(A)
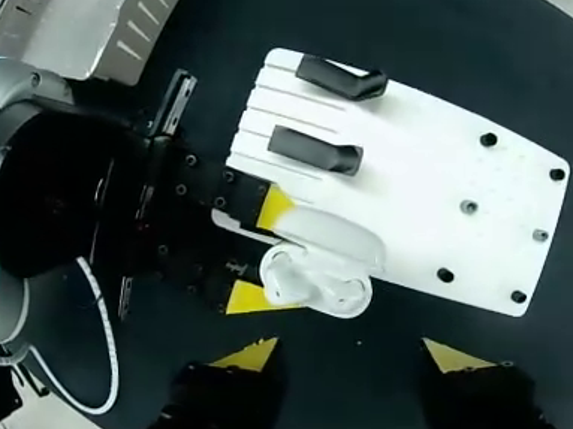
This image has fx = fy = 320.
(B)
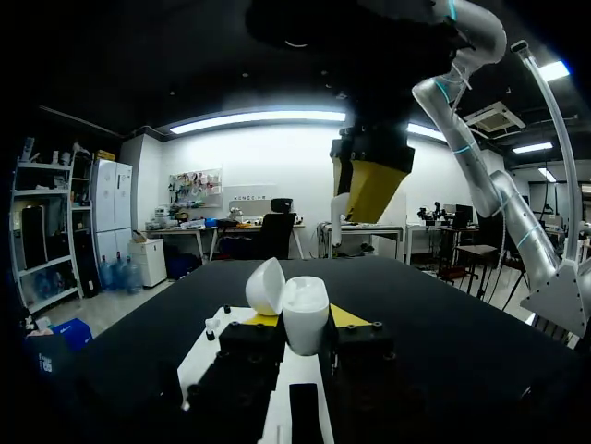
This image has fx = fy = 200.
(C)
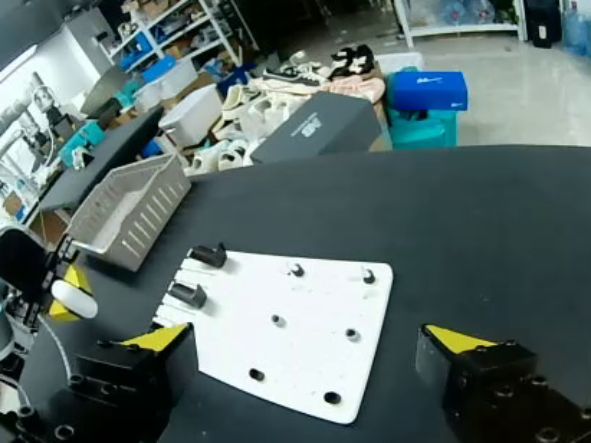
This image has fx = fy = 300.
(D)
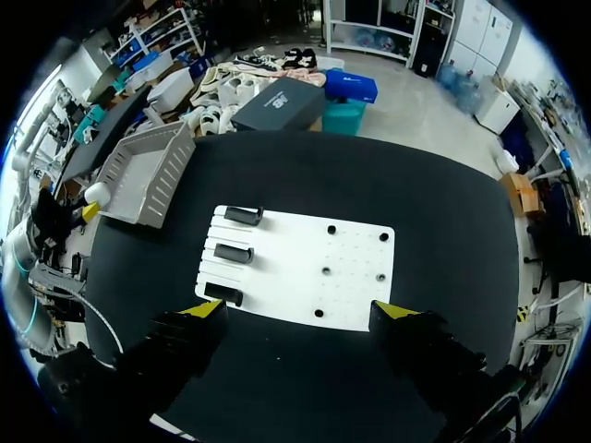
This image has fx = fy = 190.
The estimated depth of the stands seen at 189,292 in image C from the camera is 349 mm.
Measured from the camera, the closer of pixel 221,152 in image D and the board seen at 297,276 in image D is the board seen at 297,276 in image D.
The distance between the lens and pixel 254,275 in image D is 277 mm.
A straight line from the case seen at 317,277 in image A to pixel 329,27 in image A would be 227 mm long.
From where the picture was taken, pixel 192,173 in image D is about 364 mm away.
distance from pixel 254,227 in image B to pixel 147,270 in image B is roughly 1635 mm
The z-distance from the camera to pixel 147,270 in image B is 1868 mm.
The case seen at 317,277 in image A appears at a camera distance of 131 mm.
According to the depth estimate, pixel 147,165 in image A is 139 mm from the camera.
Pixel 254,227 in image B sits 2492 mm from the camera.
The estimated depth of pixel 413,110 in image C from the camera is 1170 mm.
